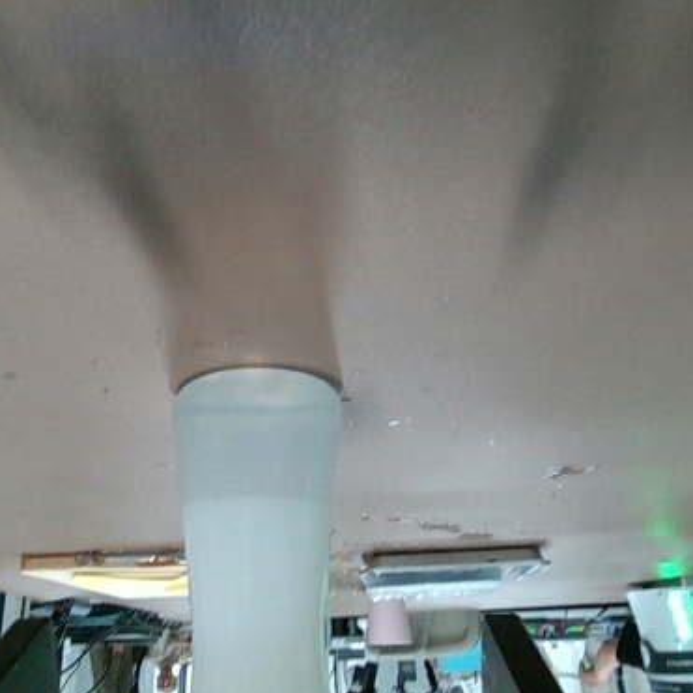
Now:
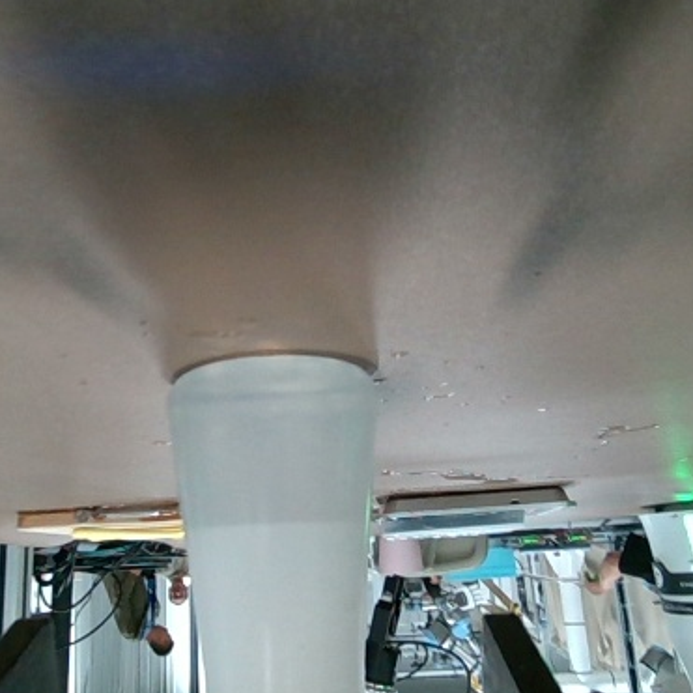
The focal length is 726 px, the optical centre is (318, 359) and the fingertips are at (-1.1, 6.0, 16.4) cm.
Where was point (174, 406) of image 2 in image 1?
[177, 412]
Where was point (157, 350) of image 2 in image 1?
[167, 359]
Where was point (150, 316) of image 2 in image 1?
[164, 323]
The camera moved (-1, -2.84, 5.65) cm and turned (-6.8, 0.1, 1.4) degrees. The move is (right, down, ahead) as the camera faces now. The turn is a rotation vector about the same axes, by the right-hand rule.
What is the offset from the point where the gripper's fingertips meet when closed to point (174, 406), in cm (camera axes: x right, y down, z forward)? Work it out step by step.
Match in image 1: (177, 412)
Lens distortion: small
Corrected for the turn = (177, 412) rotated by (6.8, -0.1, -1.4) degrees = (176, 329)
Shift in y = 329 − 406 = -77 px
Pixels from centre = 329 − 359 = -30 px
Depth = (focal length × move down − pixels from centre × move ahead) ÷ shift = (726 × (-2.84) − (-30) × 5.65) ÷ (-77) = (-2061.84 − (-169.5)) ÷ (-77) = -1892.34 ÷ (-77) = 24.6 cm
Right of the camera = (x − centre x) × depth ÷ focal length = (174 − 318) × 24.6 ÷ 726 = -4.9 cm
Down from the camera = (y − centre y) × depth ÷ focal length = (406 − 359) × 24.6 ÷ 726 = 1.6 cm
Offset = (right, down, depth) − fingertips = (-4.9, 1.6, 24.6) − (-1.1, 6.0, 16.4) = (-3.8, -4.4, 8.2) cm
Would the fingertips close on that exact spot? no
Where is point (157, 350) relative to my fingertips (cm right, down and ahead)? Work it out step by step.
Match in image 1: (167, 359)
Lens distortion: small
Corrected for the turn = (167, 359) rotated by (6.8, -0.1, -1.4) degrees = (164, 276)
Shift in y = 276 − 350 = -74 px
Pixels from centre = 276 − 359 = -83 px
Depth = (focal length × move down − pixels from centre × move ahead) ÷ shift = (726 × (-2.84) − (-83) × 5.65) ÷ (-74) = (-2061.84 − (-468.95)) ÷ (-74) = -1592.89 ÷ (-74) = 21.5 cm
Right of the camera = (x − centre x) × depth ÷ focal length = (157 − 318) × 21.5 ÷ 726 = -4.8 cm
Down from the camera = (y − centre y) × depth ÷ focal length = (350 − 359) × 21.5 ÷ 726 = -0.3 cm
Offset = (right, down, depth) − fingertips = (-4.8, -0.3, 21.5) − (-1.1, 6.0, 16.4) = (-3.7, -6.3, 5.1) cm
Would the fingertips close on that exact spot? no
